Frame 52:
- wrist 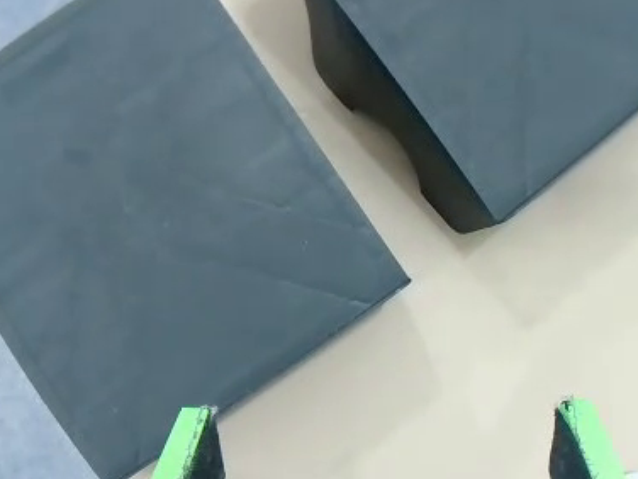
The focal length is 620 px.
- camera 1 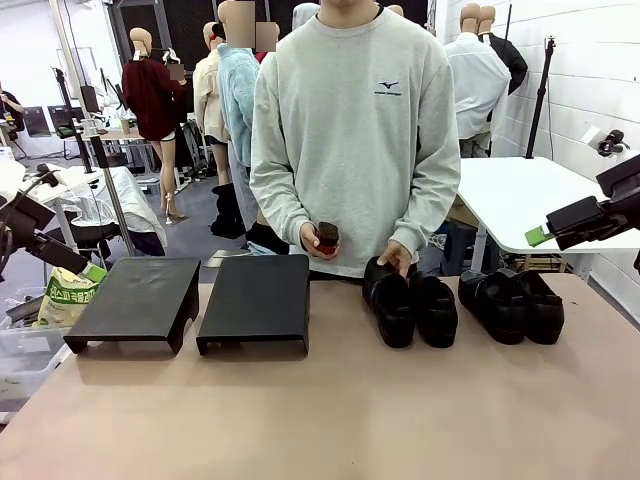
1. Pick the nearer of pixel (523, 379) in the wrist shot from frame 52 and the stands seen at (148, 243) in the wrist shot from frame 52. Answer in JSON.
{"estimate": "stands seen at (148, 243) in the wrist shot from frame 52"}
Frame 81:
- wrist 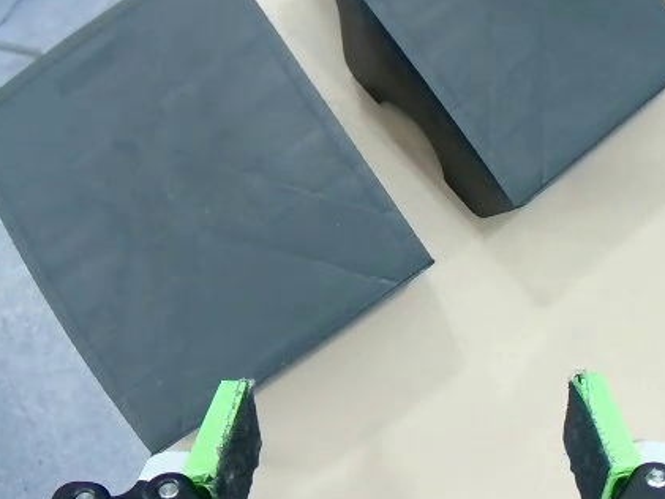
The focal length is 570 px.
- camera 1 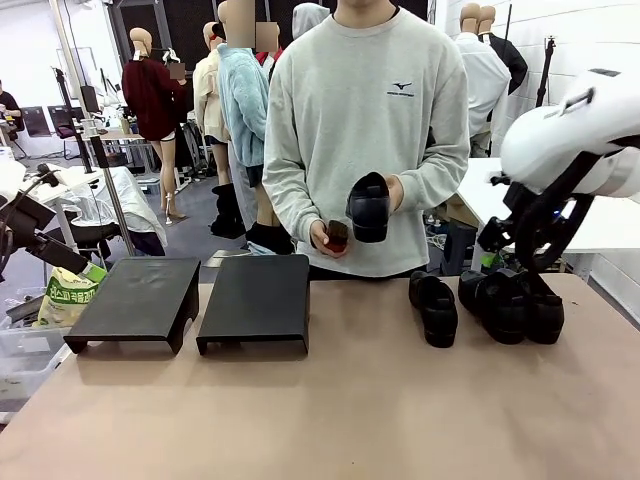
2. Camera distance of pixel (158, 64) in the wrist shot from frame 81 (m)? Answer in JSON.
{"estimate_m": 0.331}
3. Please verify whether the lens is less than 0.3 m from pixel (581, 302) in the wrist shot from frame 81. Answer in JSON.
{"estimate": false}
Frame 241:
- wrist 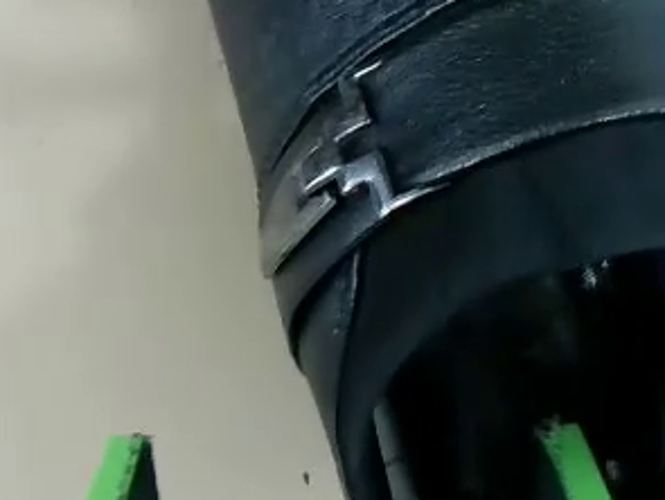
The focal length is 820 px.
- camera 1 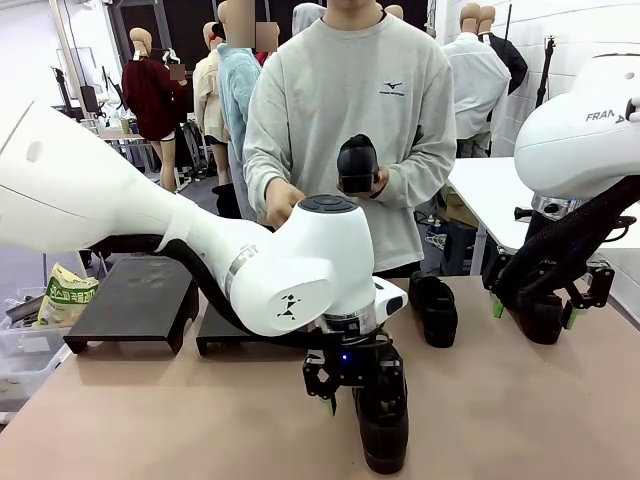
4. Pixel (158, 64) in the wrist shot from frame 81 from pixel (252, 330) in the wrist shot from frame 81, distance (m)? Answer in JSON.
{"estimate_m": 0.173}
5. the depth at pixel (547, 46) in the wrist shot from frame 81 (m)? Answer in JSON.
{"estimate_m": 0.352}
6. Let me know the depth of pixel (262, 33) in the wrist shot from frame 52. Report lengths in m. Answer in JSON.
{"estimate_m": 0.460}
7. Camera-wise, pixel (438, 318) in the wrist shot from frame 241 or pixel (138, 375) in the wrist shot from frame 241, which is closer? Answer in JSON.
{"estimate": "pixel (438, 318) in the wrist shot from frame 241"}
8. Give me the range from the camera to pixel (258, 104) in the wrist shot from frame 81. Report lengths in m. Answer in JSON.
{"estimate_m": 0.335}
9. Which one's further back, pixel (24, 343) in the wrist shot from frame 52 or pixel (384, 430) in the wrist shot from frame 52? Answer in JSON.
{"estimate": "pixel (384, 430) in the wrist shot from frame 52"}
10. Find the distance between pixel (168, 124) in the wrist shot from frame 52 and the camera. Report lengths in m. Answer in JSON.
{"estimate_m": 0.334}
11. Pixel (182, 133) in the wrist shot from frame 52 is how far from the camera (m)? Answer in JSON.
{"estimate_m": 0.335}
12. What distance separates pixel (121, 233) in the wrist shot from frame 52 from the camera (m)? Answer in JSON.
{"estimate_m": 0.329}
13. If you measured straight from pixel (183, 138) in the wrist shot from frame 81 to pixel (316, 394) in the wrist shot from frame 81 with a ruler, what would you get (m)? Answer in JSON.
{"estimate_m": 0.193}
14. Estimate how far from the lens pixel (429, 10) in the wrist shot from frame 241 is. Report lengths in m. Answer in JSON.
{"estimate_m": 0.111}
